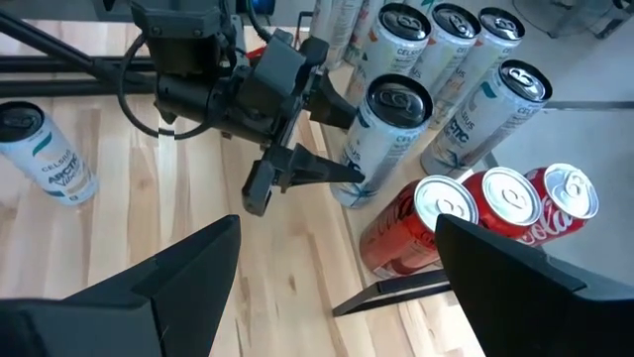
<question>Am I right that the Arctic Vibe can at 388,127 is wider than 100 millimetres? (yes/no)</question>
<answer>No.</answer>
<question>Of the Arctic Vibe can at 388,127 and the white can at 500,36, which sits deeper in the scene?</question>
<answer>white can</answer>
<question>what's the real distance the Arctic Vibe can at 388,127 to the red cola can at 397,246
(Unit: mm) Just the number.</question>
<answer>101</answer>
